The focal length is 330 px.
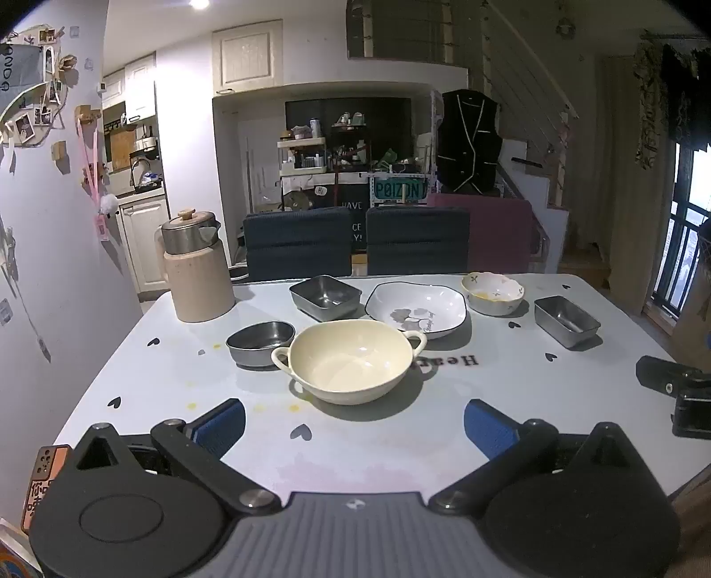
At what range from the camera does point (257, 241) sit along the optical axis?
112.6 cm

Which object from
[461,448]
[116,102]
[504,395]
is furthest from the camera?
[116,102]

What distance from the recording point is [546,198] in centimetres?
210.8

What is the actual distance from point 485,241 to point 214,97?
2.050 meters

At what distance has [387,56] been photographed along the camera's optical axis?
5.427 ft

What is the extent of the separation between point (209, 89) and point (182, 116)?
26.2 cm

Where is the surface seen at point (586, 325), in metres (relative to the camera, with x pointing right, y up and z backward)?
(0.482, -0.002, -0.574)

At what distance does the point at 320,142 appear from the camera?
6.554 feet

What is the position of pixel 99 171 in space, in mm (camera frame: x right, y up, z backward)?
(-940, 565, -856)

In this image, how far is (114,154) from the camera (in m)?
2.124

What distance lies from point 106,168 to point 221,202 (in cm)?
119.5

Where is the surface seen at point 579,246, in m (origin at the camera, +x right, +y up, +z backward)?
(2.188, 0.766, -2.656)

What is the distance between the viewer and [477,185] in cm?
201.7

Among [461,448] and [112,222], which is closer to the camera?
[461,448]

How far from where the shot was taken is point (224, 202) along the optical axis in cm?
209.8

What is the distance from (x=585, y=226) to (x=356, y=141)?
227.0cm

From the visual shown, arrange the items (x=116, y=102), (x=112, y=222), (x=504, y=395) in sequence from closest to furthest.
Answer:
(x=504, y=395) < (x=112, y=222) < (x=116, y=102)

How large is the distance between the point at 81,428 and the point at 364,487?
467mm

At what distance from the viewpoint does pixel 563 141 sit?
1.865 metres

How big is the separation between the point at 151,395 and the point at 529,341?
2.271 feet

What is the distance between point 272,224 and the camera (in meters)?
1.099

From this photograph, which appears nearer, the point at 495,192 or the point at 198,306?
the point at 198,306
